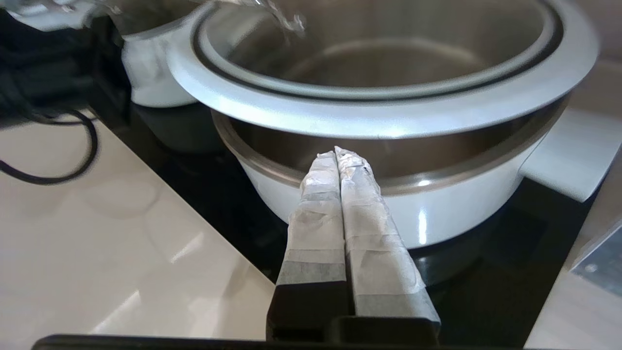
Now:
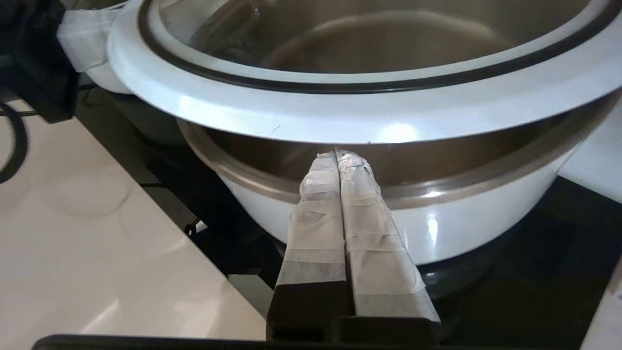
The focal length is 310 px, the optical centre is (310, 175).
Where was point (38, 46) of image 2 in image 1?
[108, 68]
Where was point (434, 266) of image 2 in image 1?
[425, 251]
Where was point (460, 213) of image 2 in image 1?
[444, 199]
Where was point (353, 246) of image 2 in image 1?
on the gripper
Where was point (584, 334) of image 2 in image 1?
[543, 298]
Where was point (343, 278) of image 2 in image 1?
on the gripper
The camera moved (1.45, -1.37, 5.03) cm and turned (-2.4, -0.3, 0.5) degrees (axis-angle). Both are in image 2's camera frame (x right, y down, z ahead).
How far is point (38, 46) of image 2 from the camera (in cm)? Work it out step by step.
Same point in image 1: (108, 68)
Lens distortion: small
Without the rotation = (108, 68) rotated by (2.4, 0.3, -0.5) degrees = (106, 55)
Parallax in x = 106 - 38 = 68 px
Pixels from centre = 106 - 310 = -204 px
Depth = (focal length · move right - pixels from centre · move ahead) / parallax = (310 · 1.45 - (-204) · 5.03) / 68 = (449.5 - (-1026.12)) / 68 = 1475.62 / 68 = 21.7 cm
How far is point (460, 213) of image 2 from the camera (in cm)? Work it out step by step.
Same point in image 1: (444, 199)
Lens distortion: small
Without the rotation = (444, 199) rotated by (2.4, 0.3, -0.5) degrees = (446, 185)
Parallax in y = 185 - 213 = -28 px
Pixels from centre = 185 - 175 = 10 px
Depth = (focal length · move down - pixels from centre · move ahead) / parallax = (310 · (-1.37) - 10 · 5.03) / (-28) = (-424.7 - 50.3) / (-28) = -475 / (-28) = 17.0 cm
